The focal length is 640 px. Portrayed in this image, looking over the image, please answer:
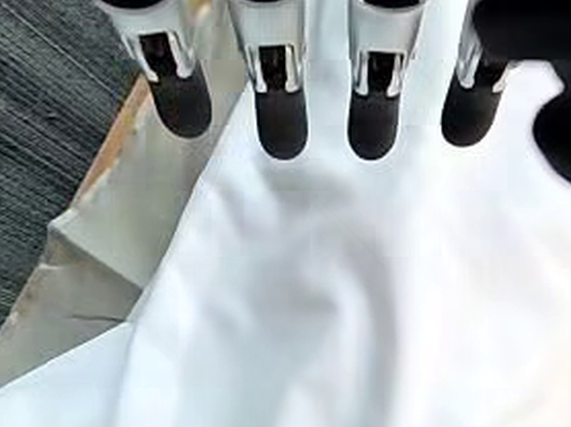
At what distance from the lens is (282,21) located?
14.3 centimetres

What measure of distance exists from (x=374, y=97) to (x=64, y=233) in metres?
0.276

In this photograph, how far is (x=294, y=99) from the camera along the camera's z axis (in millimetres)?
168

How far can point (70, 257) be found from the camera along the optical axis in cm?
38.9

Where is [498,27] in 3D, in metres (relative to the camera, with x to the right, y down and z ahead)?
(0.020, -0.018, 0.061)

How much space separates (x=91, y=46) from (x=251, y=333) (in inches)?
20.48

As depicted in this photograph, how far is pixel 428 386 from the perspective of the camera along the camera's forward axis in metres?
0.223

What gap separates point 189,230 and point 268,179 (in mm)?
39

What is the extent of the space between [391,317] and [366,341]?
1.3 centimetres

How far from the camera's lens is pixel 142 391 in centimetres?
23.3

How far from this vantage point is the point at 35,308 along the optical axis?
0.398 metres

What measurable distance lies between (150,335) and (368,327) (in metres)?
0.084

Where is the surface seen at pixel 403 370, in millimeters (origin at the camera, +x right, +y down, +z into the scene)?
(42, 56, 224)

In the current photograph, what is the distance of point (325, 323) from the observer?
0.236 m

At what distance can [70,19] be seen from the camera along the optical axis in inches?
26.03

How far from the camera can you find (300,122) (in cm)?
17.8

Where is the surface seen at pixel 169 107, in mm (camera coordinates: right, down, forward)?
(-29, -26, 166)

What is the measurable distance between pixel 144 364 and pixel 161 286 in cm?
3.5
